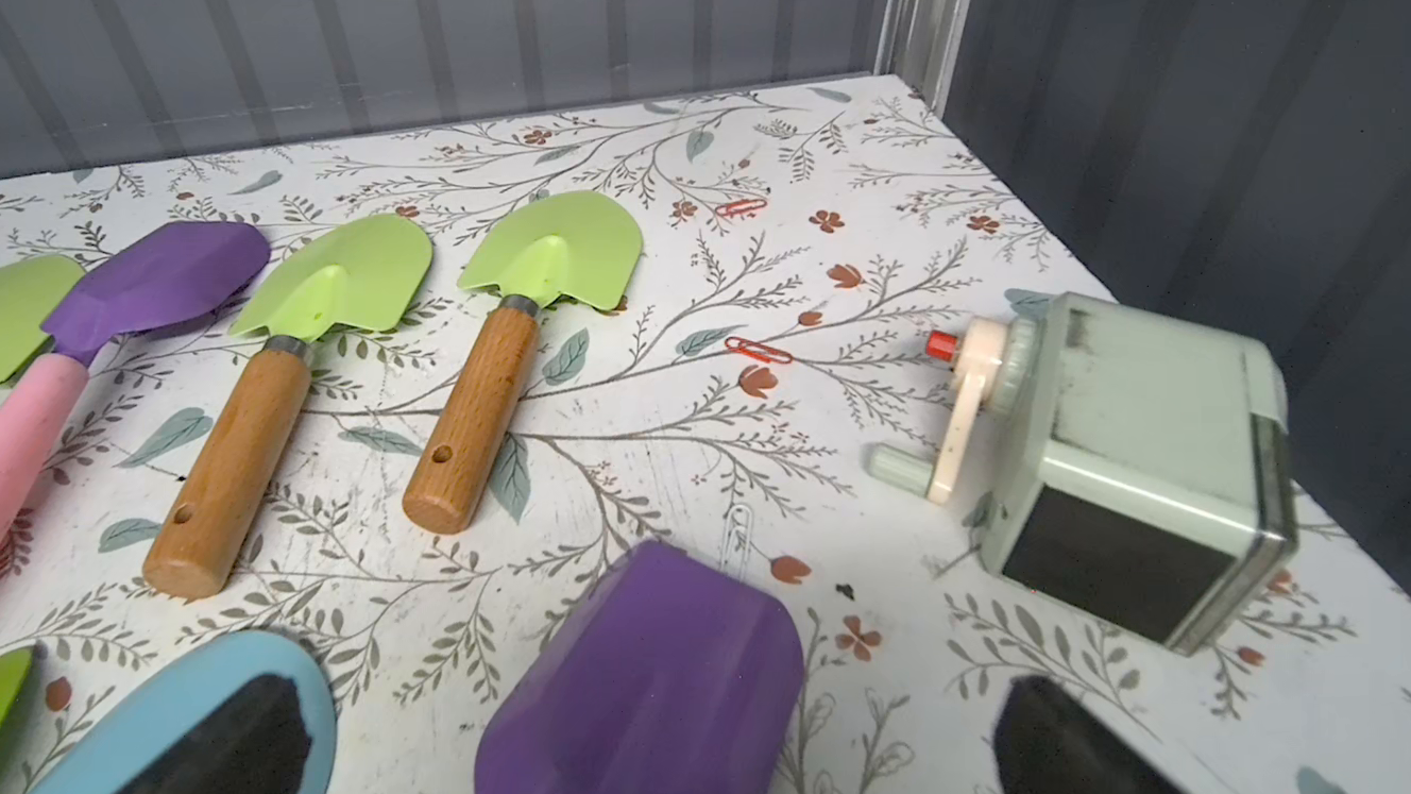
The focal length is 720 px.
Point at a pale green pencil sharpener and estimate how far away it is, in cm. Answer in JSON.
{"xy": [1127, 467], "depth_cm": 18.0}
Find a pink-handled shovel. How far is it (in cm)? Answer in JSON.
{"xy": [642, 743], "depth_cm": 16.6}
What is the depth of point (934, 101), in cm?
48.2
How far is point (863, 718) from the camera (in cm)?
19.2
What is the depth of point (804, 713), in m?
0.193
